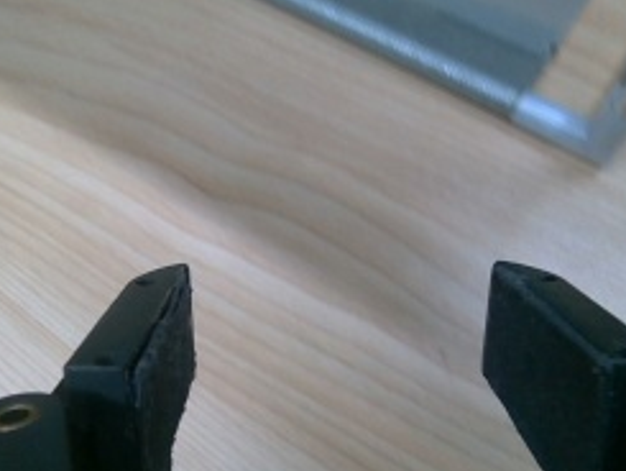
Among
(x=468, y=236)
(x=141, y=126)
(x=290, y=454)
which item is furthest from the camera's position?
(x=141, y=126)

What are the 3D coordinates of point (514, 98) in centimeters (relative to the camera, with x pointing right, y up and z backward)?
(6.9, 4.6, -19.4)

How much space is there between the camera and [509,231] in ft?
0.61

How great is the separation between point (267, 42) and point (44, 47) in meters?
0.09

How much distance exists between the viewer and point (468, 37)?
0.690 ft

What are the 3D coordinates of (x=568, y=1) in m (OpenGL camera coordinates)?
(0.095, 0.087, -0.214)

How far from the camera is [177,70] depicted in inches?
8.49

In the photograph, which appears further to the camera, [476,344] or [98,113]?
[98,113]

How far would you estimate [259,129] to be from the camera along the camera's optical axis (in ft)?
0.67

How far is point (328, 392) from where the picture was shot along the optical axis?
0.17m

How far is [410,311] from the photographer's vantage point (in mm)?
179

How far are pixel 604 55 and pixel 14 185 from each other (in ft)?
0.72

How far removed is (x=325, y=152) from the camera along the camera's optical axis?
0.20m

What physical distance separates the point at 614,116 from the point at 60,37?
0.21 metres

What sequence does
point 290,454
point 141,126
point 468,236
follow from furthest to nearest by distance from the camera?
point 141,126, point 468,236, point 290,454

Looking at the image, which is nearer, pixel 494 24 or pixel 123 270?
pixel 123 270

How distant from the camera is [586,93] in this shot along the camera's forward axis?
0.20m

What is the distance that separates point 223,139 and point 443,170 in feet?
0.26

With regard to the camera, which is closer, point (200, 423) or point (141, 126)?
point (200, 423)

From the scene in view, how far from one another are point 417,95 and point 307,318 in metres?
0.09

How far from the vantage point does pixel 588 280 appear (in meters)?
0.18

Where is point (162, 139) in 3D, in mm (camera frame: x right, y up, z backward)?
(-56, 35, -205)

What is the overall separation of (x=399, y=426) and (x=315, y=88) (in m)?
0.12
